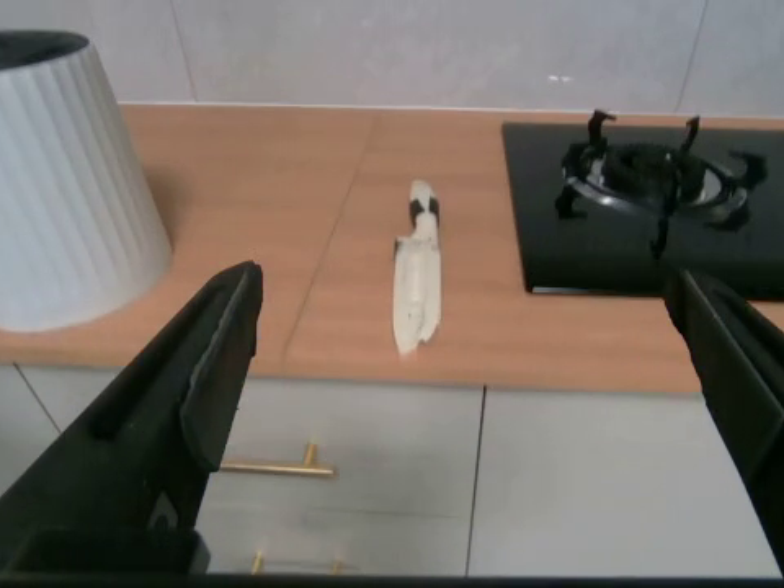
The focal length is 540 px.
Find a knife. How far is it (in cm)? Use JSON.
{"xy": [418, 286], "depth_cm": 46.4}
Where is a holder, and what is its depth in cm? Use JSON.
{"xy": [30, 172], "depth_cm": 36.4}
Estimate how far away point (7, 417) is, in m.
0.49
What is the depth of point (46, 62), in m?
0.36
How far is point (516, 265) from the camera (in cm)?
51.0
